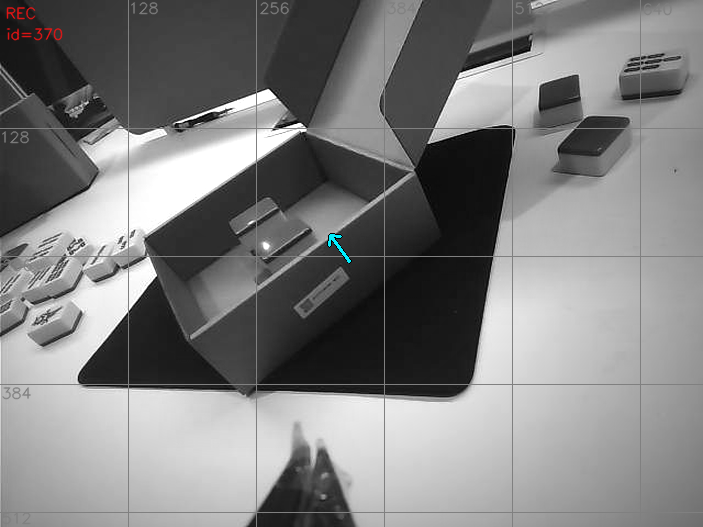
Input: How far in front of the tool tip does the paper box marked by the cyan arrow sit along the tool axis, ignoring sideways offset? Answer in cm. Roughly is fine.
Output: 22 centimetres.
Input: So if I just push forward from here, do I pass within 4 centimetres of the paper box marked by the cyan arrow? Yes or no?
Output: No.
